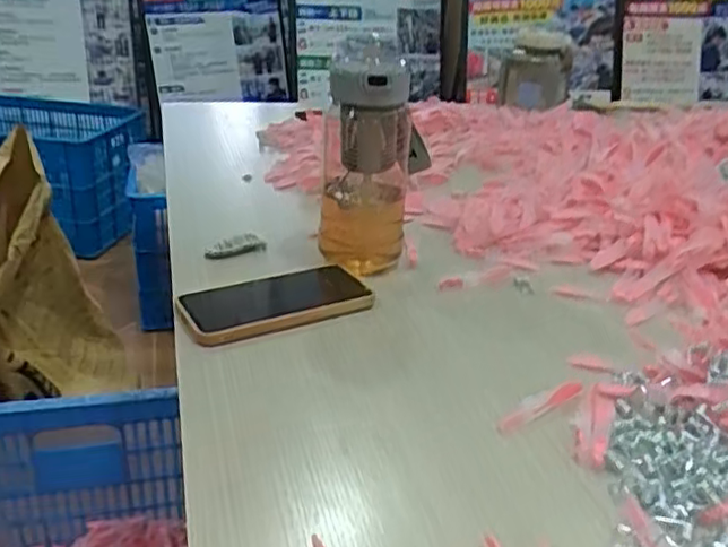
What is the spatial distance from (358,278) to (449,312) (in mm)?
98

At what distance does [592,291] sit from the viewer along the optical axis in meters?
0.665

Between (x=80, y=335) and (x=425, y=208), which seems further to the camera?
(x=80, y=335)

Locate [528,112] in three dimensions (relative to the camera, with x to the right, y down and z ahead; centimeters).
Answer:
(27.3, -26.7, 119.4)

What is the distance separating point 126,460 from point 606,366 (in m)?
0.785

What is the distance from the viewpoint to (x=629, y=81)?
8.693ft

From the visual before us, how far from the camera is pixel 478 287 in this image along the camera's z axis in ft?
2.169

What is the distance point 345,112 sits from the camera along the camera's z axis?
2.036ft

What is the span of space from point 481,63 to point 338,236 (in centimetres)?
201.8

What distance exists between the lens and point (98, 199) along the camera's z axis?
2295mm

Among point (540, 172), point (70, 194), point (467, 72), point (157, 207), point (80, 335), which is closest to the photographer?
point (540, 172)

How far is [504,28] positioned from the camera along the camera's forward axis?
2507mm

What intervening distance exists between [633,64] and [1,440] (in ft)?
7.853

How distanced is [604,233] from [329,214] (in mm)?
287

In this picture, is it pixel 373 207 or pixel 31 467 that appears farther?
pixel 31 467

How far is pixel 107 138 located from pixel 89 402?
1.461m

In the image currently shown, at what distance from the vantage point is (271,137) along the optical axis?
0.993 m

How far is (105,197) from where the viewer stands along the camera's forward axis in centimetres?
225.9

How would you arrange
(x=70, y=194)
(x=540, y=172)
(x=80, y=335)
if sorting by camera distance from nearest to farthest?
(x=540, y=172), (x=80, y=335), (x=70, y=194)

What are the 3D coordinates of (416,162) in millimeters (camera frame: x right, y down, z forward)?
(50, -107, 689)

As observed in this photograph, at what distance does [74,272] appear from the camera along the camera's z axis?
4.728 feet

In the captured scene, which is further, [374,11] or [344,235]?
[374,11]

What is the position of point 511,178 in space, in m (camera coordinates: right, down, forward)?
(0.187, -0.121, 0.912)
